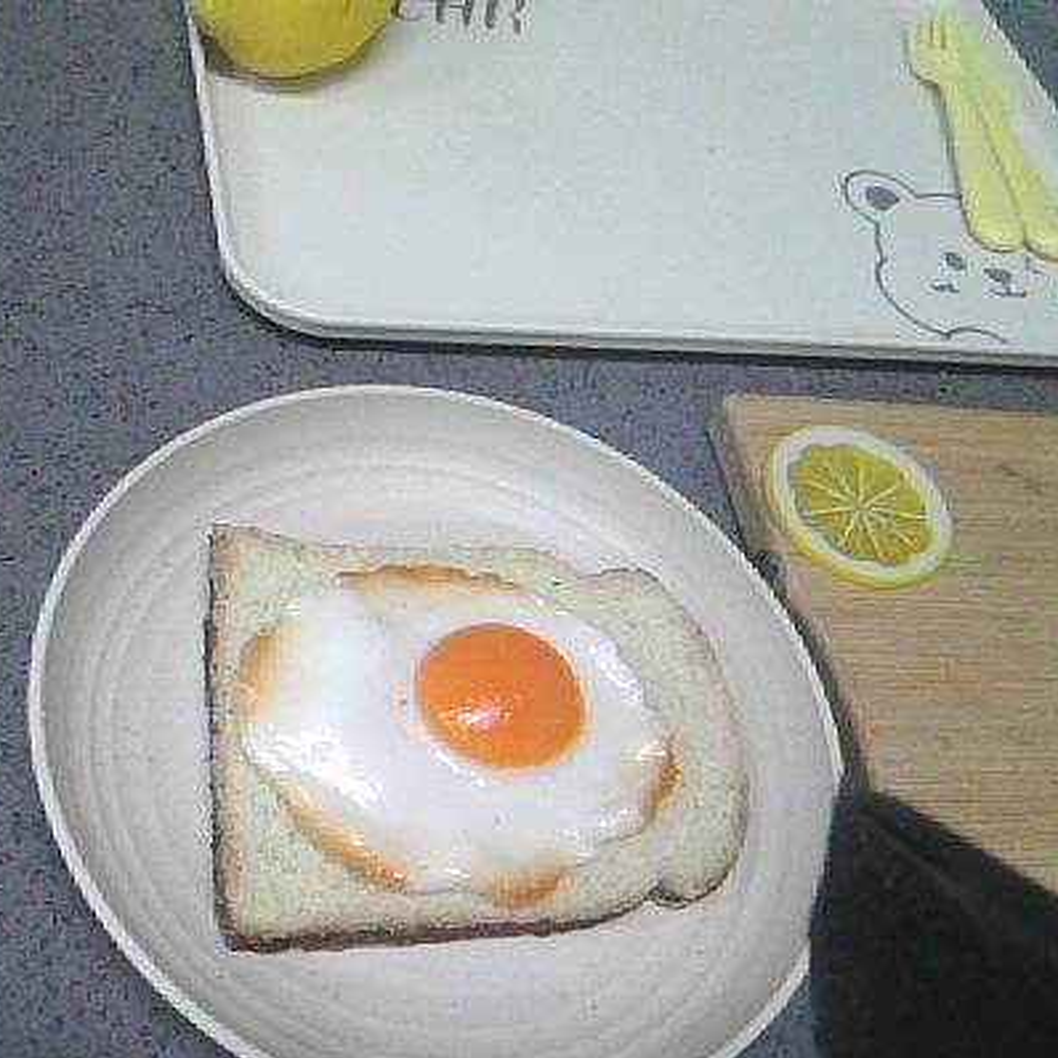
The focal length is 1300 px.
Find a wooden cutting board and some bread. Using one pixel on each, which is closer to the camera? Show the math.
Wooden cutting board: pixel (1038, 692), depth: about 36.8 cm
Bread: pixel (283, 891), depth: about 28.5 cm
Depths: 28.5 < 36.8
Closer: bread
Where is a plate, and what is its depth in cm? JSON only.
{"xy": [578, 1030], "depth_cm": 29.3}
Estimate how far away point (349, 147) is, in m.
0.461
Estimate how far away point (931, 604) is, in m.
0.377
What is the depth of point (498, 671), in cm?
31.5
